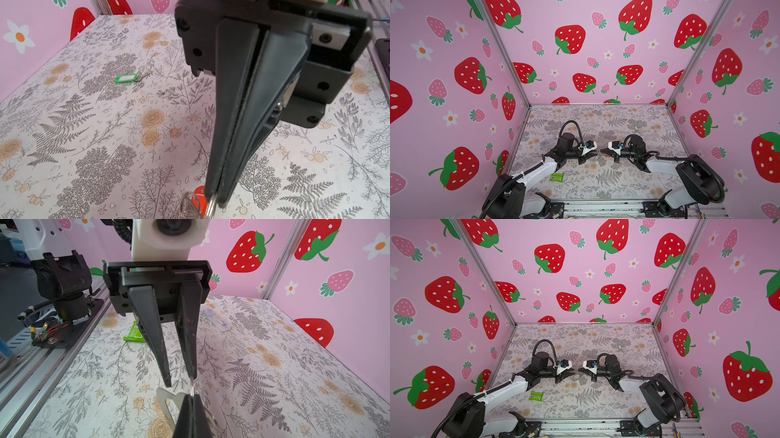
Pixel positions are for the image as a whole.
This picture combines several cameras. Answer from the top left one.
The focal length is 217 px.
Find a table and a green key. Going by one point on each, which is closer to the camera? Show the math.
Table: at (53, 170), depth ≈ 32.4 cm
Green key: at (126, 78), depth ≈ 44.0 cm
Depths: 32.4 < 44.0
Closer: table
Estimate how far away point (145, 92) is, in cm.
41.3
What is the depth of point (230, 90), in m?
0.102
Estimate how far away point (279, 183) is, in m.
0.275
